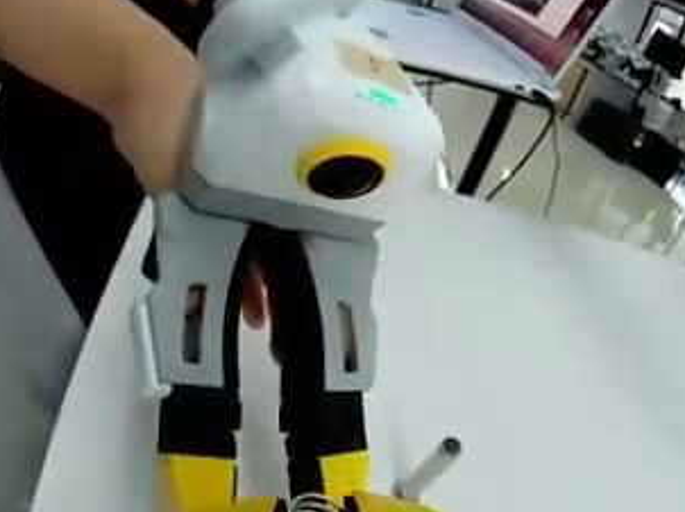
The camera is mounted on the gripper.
the spot at (x=574, y=445) camera distance: 12 inches
the spot at (x=132, y=73) depth from viewpoint: 7 inches
the spot at (x=556, y=227) camera distance: 23 inches
more distant: the spot at (x=382, y=103) or the spot at (x=604, y=105): the spot at (x=604, y=105)
3D distance between the spot at (x=148, y=510) and the spot at (x=540, y=200): 113 inches
the spot at (x=540, y=200) depth (from camera): 107 inches
the spot at (x=148, y=510) depth (from camera): 8 inches
